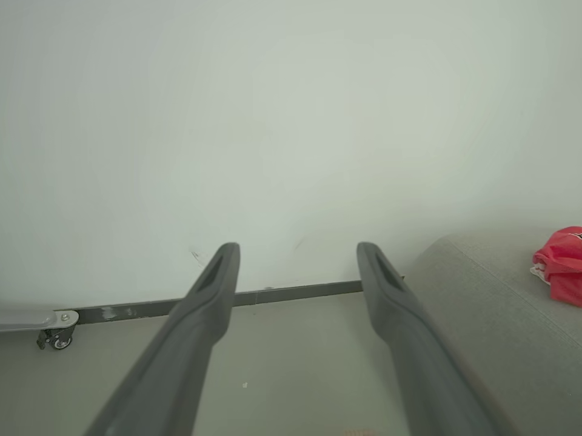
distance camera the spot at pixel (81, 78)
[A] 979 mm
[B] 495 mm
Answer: [B] 495 mm
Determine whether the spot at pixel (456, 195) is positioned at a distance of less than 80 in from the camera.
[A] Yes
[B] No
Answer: [A] Yes
